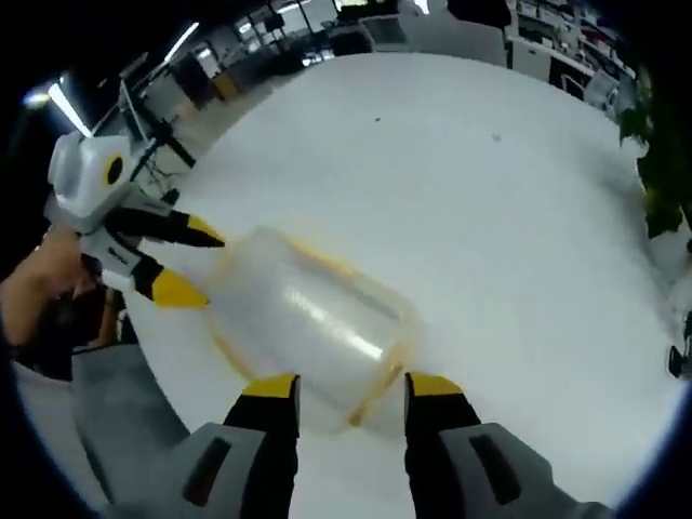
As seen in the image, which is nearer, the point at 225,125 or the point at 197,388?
the point at 197,388

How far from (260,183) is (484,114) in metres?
0.441

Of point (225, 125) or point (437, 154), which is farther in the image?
point (225, 125)

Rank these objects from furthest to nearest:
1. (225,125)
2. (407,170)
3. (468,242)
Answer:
(225,125) > (407,170) > (468,242)

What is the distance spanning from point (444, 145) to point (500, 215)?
5.66 inches

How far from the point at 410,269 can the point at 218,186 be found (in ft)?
1.328

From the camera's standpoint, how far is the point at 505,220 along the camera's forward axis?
0.219 metres

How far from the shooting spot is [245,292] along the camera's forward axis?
0.262 meters

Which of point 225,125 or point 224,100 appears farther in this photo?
point 224,100

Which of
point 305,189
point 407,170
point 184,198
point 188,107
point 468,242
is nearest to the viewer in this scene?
point 468,242

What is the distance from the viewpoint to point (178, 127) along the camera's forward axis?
3.146 meters

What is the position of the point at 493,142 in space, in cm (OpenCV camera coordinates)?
(23.0, -20.0, 27.4)

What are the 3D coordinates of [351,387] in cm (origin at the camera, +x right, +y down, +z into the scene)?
(0.2, 11.1, 19.0)

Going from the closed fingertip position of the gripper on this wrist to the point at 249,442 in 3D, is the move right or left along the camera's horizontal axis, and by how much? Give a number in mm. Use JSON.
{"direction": "left", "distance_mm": 41}

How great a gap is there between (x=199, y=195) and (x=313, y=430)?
0.488 metres

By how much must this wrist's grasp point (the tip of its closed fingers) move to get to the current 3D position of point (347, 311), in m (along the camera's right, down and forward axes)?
(-0.013, -0.011, 0.094)

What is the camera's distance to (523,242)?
0.202 metres

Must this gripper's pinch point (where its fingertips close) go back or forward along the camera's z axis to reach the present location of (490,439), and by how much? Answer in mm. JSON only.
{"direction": "back", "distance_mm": 85}

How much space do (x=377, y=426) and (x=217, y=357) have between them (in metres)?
0.202

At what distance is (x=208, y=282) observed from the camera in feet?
0.938

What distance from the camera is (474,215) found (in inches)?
9.10

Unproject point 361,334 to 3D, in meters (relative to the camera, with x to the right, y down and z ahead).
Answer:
(0.011, 0.064, 0.210)

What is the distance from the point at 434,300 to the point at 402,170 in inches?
7.07

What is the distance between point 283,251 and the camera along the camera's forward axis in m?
0.273

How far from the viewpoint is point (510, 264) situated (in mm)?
198

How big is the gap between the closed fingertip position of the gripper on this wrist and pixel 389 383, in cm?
7.9

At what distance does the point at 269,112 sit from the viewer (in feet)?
1.669
